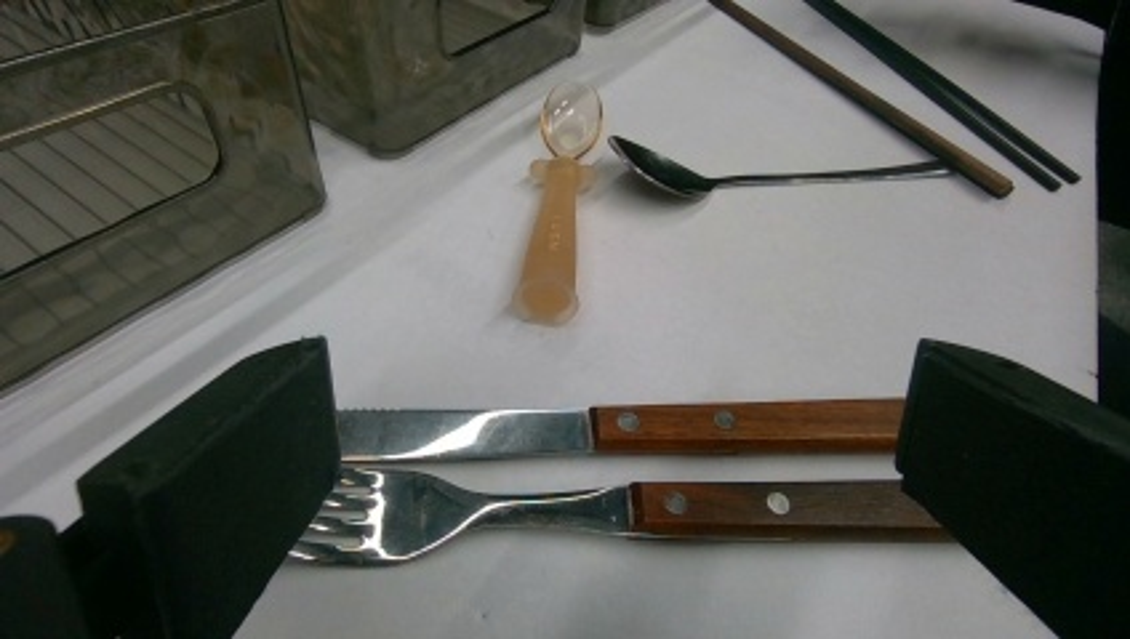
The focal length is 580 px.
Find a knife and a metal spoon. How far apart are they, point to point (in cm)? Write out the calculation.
Knife: pixel (824, 424), depth ~ 16.4 cm
Metal spoon: pixel (654, 166), depth ~ 23.7 cm
Gap in the image plane ~ 10.0 cm
Depth gap = 23.7 - 16.4 = 7.3 cm
Straight-line distance = sqrt(gap in the image plane**2 + depth gap**2) = sqrt(10.0**2 + 7.3**2) = 12.4 cm
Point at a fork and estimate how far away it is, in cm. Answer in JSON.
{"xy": [393, 512], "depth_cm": 14.3}
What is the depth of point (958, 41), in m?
0.390
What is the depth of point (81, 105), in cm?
13.5
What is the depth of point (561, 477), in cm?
15.6
